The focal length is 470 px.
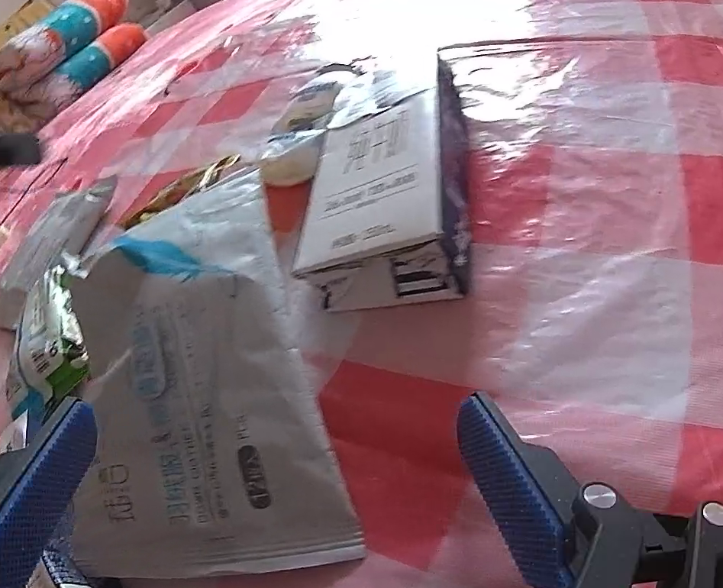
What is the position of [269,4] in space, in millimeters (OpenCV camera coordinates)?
(-220, -777, 1070)

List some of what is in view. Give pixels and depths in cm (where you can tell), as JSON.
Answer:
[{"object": "large silver bag", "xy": [200, 400], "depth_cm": 12.6}, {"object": "checked plastic sheet", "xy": [696, 240]}, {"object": "white carton", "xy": [376, 193], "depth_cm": 15.9}]

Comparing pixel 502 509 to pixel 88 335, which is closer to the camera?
pixel 502 509

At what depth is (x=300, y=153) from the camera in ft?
0.73

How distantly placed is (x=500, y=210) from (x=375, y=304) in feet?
0.20

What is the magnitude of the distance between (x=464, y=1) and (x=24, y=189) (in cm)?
116.6

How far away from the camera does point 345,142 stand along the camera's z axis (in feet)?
0.62

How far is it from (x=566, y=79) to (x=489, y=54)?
0.06m

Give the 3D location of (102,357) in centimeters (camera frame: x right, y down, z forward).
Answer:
(-8.2, 2.2, 13.4)

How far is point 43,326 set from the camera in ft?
0.64

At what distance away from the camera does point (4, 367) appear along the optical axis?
9.94 inches

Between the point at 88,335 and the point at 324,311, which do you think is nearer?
the point at 88,335

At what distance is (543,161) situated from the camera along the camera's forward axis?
0.18 metres

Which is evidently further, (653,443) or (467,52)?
(467,52)

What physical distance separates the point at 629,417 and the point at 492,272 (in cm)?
7.0

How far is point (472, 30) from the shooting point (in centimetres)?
27.8

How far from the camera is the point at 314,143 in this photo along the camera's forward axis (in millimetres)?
225

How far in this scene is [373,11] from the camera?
14.38 inches
